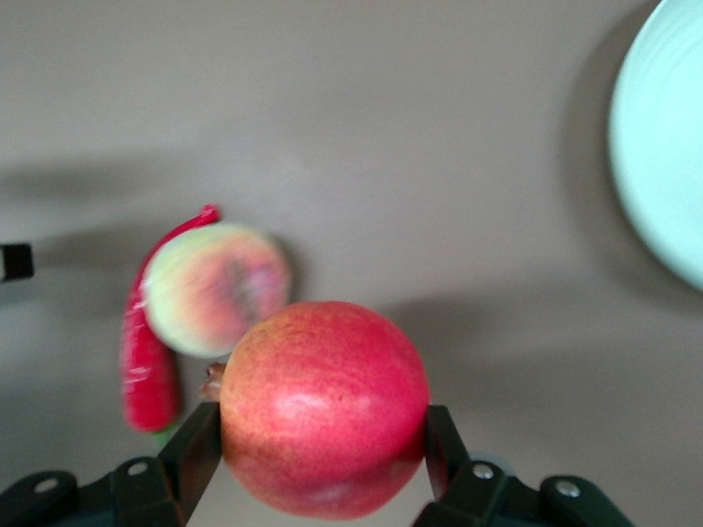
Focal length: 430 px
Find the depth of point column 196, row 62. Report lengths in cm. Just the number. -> 29.1
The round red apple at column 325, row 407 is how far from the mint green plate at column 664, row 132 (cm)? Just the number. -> 28.9
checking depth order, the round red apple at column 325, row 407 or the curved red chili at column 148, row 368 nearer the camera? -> round red apple
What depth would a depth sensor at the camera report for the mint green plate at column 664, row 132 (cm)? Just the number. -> 27.4
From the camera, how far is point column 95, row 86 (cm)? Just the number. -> 29.4
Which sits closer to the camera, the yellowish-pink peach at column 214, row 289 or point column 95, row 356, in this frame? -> yellowish-pink peach at column 214, row 289
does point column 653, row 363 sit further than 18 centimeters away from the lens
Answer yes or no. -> yes
